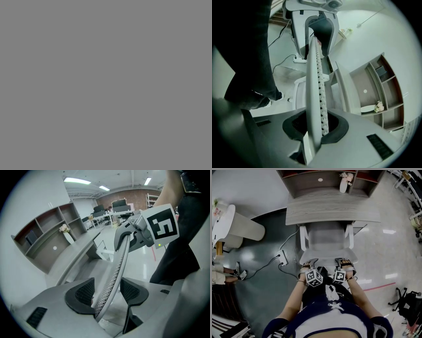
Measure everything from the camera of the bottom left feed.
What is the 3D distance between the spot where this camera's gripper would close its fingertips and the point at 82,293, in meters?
0.067

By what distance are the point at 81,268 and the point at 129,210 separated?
2.640 meters

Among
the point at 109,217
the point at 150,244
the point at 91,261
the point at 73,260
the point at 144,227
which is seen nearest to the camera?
the point at 144,227

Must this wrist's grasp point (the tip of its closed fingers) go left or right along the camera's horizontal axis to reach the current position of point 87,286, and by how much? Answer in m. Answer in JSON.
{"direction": "left", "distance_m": 0.037}

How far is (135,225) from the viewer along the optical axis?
9.4 centimetres

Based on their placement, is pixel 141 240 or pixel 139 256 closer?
pixel 141 240

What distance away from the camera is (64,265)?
34.3cm

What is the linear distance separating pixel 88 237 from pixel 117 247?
1.748 ft

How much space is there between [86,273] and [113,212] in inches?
103.50

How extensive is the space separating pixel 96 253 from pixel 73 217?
71.8 cm

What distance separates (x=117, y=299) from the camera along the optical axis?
0.559m

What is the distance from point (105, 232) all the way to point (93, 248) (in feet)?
6.241

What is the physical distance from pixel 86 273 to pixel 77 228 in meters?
0.776

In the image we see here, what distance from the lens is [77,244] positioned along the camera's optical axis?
1.785ft

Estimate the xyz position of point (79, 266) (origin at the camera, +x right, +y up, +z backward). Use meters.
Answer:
(-0.458, -0.218, -0.792)

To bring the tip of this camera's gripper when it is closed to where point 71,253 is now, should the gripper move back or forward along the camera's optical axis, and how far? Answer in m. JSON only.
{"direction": "forward", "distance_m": 0.328}

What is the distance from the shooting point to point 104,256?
0.916 metres

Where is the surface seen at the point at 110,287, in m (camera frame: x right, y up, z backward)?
(0.008, -0.050, -0.064)

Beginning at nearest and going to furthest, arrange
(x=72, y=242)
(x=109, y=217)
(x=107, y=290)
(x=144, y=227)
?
1. (x=107, y=290)
2. (x=144, y=227)
3. (x=72, y=242)
4. (x=109, y=217)

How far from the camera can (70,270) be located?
369 millimetres

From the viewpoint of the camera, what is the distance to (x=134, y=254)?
1.029 meters

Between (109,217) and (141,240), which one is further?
(109,217)

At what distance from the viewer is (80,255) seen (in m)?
0.448

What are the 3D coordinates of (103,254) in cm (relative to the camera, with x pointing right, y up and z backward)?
(-5.2, -1.7, -86.3)

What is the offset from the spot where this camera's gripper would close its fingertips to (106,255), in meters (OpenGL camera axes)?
(0.005, 0.014, -0.874)

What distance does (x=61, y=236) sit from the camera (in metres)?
0.542

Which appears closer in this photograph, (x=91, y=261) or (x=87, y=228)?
(x=91, y=261)
